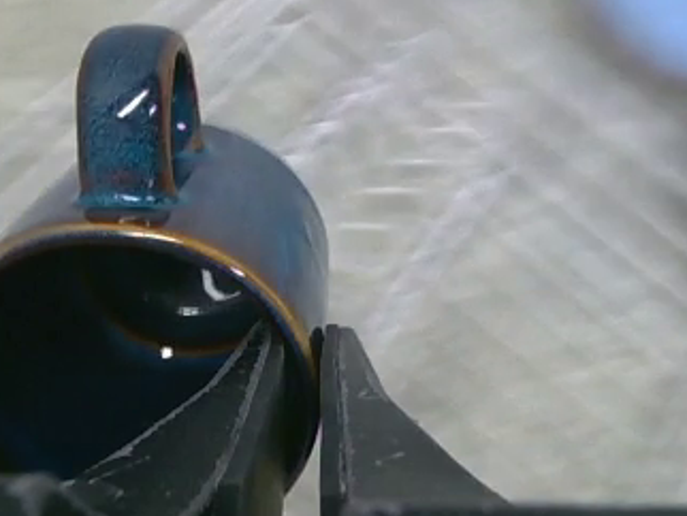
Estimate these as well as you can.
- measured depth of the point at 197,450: 0.089 m
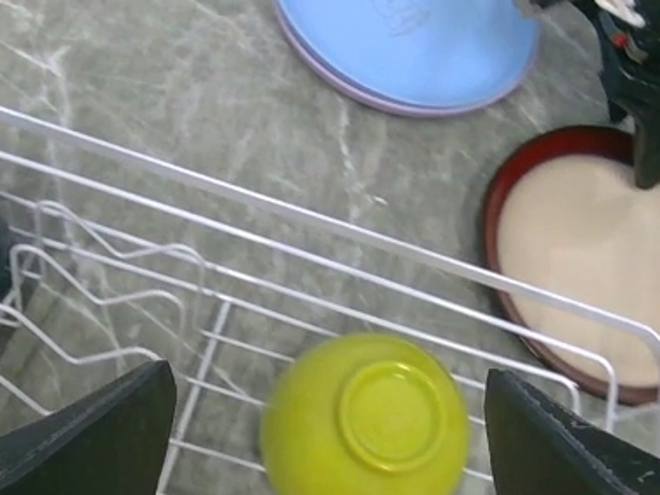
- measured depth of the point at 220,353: 0.388 m
